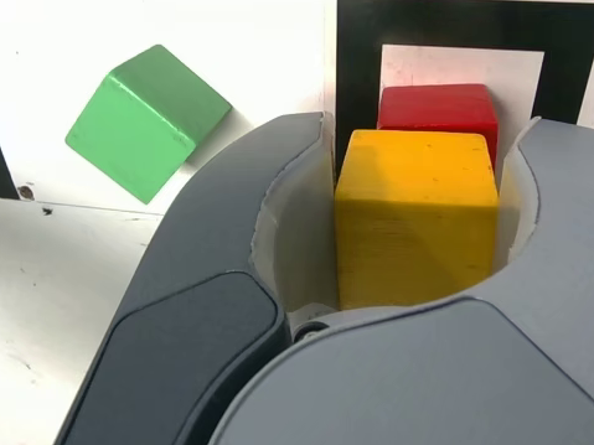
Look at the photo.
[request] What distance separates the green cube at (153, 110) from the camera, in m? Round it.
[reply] Roughly 0.17 metres
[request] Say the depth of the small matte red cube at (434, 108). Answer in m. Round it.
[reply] Roughly 0.17 metres
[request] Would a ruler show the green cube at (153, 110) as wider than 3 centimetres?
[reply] Yes
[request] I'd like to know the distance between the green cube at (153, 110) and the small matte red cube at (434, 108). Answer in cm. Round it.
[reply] Roughly 10 centimetres
